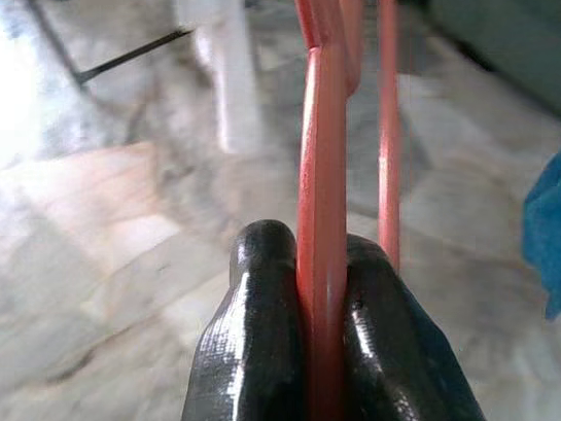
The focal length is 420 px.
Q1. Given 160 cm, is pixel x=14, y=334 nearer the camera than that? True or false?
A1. True

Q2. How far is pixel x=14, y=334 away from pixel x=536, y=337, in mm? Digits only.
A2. 981

